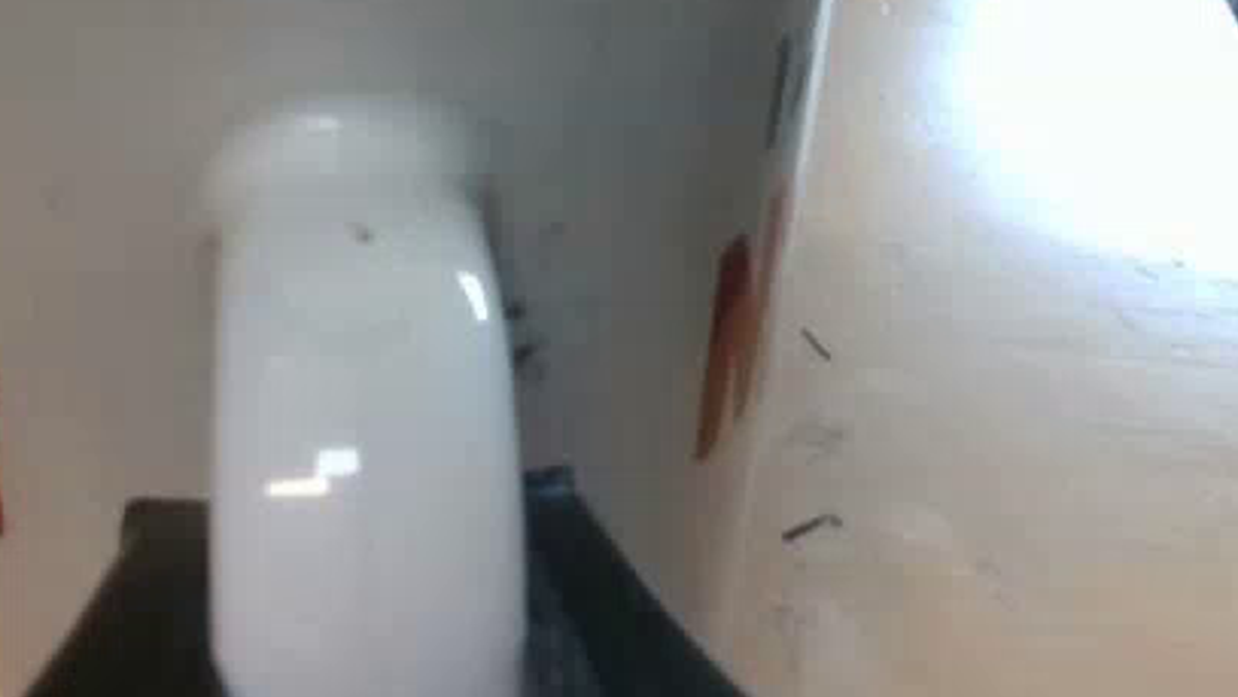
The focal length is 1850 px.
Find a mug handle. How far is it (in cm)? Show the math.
Position in the image: (369, 613)
Opposite edges: (213, 503), (517, 501)
Size in the image = √((517 - 213)² + (503 - 501)²) = 304 px
Actual size ≈ 1.6 cm
Depth = focal length × actual size / size in the image = 1850 × 1.6 / 304 = 9.7 cm
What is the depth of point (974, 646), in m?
0.266
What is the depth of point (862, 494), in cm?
28.5
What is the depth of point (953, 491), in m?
0.287
